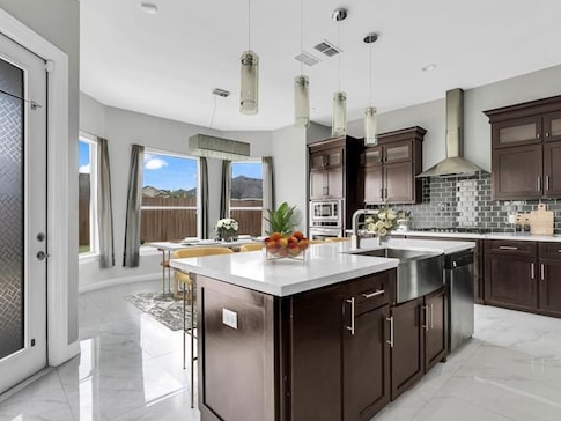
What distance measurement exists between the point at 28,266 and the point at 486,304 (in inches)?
188

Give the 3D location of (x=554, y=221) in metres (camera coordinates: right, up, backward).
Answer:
(3.46, -0.14, -3.93)

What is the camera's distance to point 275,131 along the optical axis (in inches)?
283

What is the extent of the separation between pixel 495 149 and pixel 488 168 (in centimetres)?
39

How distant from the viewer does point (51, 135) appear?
8.35ft

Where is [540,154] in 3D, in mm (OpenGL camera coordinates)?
(3149, 676, -3780)

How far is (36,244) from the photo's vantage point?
243cm

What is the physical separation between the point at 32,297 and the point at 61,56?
1853 mm

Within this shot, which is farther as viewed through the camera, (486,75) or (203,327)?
(486,75)

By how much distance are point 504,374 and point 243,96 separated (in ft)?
8.75

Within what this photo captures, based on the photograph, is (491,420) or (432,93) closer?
(491,420)

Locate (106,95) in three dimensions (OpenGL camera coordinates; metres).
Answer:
(-2.65, 1.77, -5.10)

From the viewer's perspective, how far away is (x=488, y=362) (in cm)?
247

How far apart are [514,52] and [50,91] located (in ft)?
15.2

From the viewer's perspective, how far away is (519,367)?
2381 mm

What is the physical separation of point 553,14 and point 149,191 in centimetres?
615

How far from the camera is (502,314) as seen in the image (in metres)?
3.66

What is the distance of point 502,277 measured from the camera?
12.6 feet

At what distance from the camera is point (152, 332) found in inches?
130

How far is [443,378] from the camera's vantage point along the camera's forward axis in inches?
88.4

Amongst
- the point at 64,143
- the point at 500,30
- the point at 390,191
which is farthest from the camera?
the point at 390,191

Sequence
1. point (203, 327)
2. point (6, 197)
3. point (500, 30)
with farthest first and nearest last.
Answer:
1. point (500, 30)
2. point (6, 197)
3. point (203, 327)

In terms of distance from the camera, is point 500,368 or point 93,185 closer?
point 500,368
